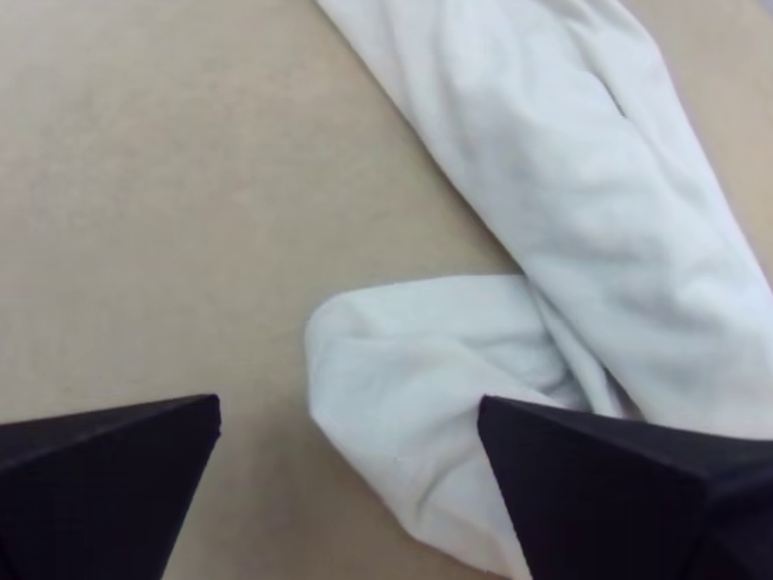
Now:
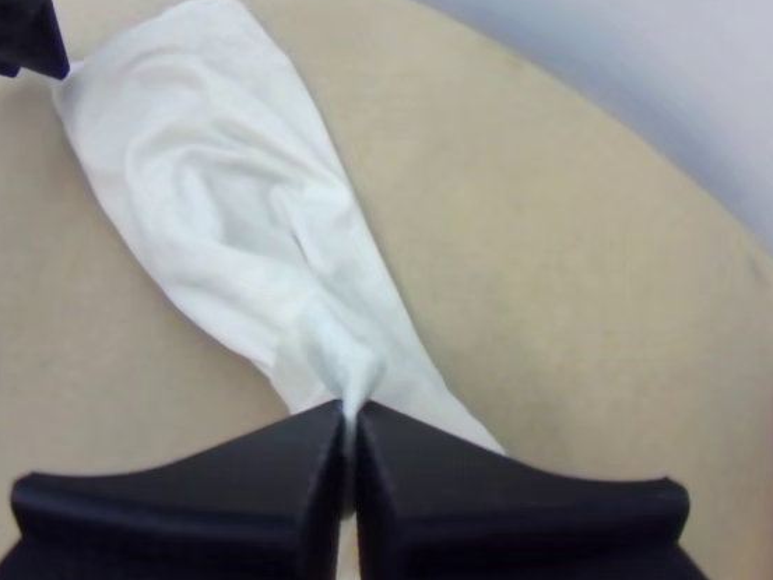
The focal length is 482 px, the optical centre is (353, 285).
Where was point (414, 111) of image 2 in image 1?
[669, 1]
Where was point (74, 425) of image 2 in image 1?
[269, 295]
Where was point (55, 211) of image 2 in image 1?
[248, 0]
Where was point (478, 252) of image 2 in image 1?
[753, 159]
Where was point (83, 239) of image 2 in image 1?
[296, 34]
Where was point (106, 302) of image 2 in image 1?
[339, 114]
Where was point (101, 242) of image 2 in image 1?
[327, 40]
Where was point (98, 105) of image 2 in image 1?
out of view
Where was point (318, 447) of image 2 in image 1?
on the gripper
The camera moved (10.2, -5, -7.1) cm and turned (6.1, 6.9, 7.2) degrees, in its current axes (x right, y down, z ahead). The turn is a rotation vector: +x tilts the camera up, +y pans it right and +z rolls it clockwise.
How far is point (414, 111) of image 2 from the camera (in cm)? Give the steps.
Same point in image 1: (669, 1)
Lens distortion: too large to triangulate
Estimated depth ≈ 31.9 cm
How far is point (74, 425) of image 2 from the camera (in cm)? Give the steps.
Same point in image 1: (269, 295)
Lens distortion: too large to triangulate
Estimated depth ≈ 21.0 cm
